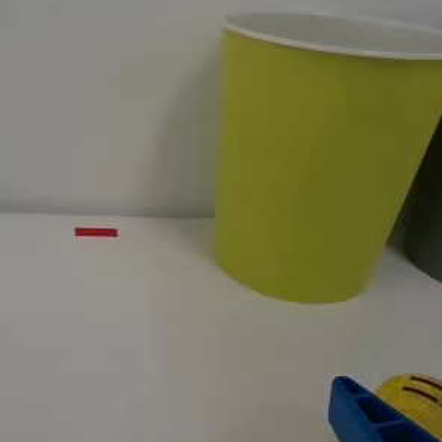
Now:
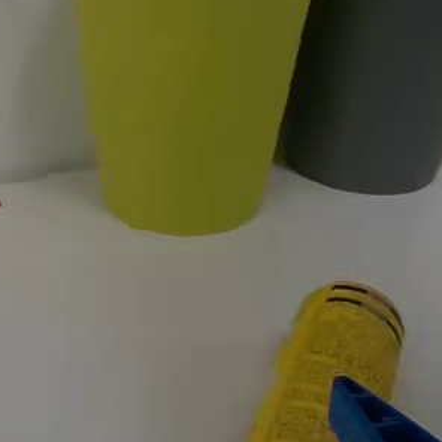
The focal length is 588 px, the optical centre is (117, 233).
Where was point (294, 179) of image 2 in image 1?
[409, 270]
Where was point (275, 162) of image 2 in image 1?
[391, 249]
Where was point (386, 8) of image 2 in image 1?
out of view
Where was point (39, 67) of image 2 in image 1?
[179, 120]
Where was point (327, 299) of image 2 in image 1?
[403, 387]
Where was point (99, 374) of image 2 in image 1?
[171, 406]
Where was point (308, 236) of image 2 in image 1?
[408, 328]
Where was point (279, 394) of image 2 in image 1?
out of view
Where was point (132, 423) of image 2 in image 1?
out of view
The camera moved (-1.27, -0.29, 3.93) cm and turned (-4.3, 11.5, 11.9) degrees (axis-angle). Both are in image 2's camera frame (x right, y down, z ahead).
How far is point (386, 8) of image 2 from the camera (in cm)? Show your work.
Same point in image 1: out of view, so can't triangulate
Depth ≈ 47.9 cm
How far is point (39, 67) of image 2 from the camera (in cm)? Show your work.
Same point in image 1: (179, 120)
Lens distortion: small
Corrected for the turn = (179, 120) rotated by (4.3, -11.5, -11.9) degrees = (32, 75)
Shift in y = 75 - 67 = 8 px, too small to triangulate
Depth ≈ 57.0 cm
